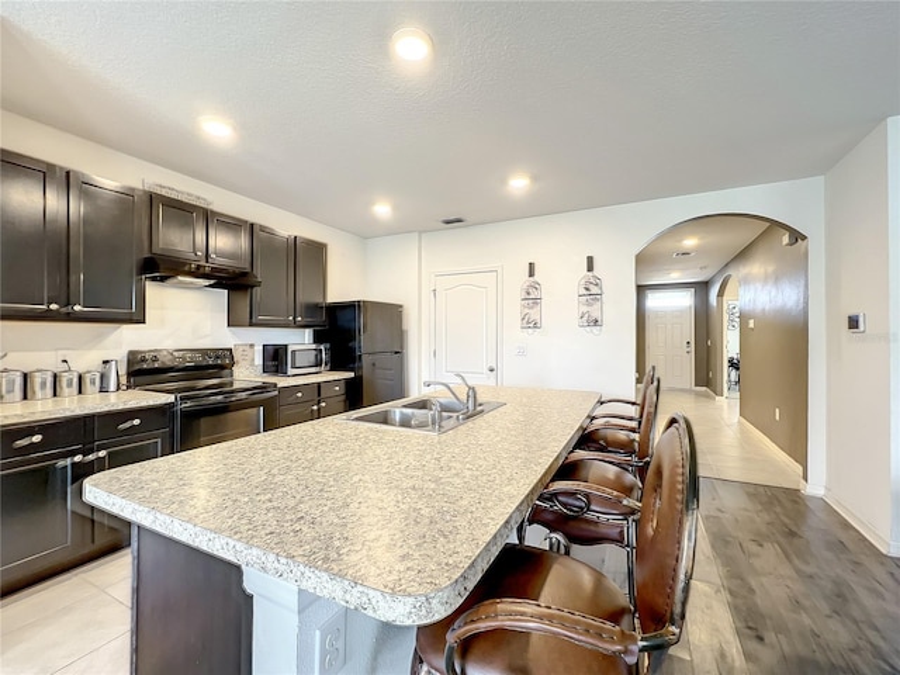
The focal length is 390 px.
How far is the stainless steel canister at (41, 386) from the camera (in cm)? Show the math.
Edges: (40, 369), (40, 400)
True size ≈ 17.8 cm
Size in the image = 400 - 369 = 31 px
Depth = focal length · true size / size in the image = 390 · 17.8 / 31 = 223.9 cm
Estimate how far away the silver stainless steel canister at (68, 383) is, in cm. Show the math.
Edges: (67, 369), (67, 397)
True size ≈ 16.9 cm
Size in the image = 397 - 369 = 28 px
Depth = focal length · true size / size in the image = 390 · 16.9 / 28 = 235.4 cm
